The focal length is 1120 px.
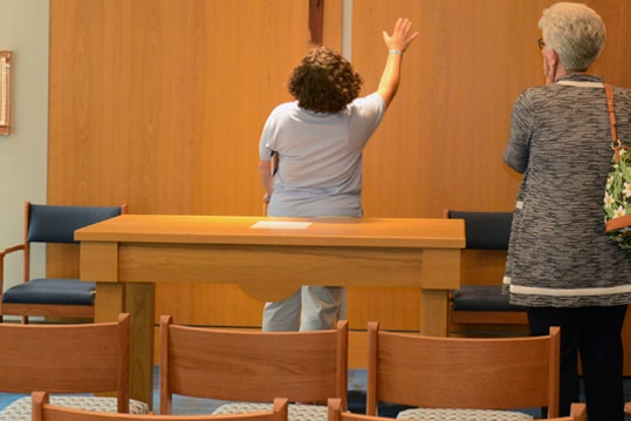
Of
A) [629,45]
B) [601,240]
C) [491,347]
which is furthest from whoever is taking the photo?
[629,45]

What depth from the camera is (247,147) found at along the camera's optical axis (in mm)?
6395

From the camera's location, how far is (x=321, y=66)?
4520 mm

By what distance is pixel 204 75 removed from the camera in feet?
20.9

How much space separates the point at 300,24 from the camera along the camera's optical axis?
6299 millimetres

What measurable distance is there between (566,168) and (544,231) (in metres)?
0.23

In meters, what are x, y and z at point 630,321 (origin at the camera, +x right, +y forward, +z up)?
(1.74, 6.19, -0.61)

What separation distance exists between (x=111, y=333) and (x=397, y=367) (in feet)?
2.53

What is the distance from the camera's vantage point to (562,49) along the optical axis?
12.9 feet

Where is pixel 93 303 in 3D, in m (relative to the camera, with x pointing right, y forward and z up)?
(-1.12, 5.74, -0.46)

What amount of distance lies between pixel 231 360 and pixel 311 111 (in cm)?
184

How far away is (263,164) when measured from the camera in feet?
15.9

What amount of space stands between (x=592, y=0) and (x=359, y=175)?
2.04m

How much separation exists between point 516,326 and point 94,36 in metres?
2.87

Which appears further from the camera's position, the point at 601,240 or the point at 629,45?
the point at 629,45

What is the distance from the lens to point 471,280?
20.5 ft

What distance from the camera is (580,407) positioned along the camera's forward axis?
2.16m

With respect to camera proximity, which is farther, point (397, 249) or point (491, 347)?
point (397, 249)

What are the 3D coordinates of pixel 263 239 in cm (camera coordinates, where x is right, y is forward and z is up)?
(-19, 416, -11)

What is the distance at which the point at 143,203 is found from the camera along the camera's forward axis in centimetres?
647

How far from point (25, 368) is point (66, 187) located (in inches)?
139

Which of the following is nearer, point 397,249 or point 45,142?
point 397,249

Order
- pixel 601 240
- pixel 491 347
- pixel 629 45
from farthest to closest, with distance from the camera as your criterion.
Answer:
1. pixel 629 45
2. pixel 601 240
3. pixel 491 347
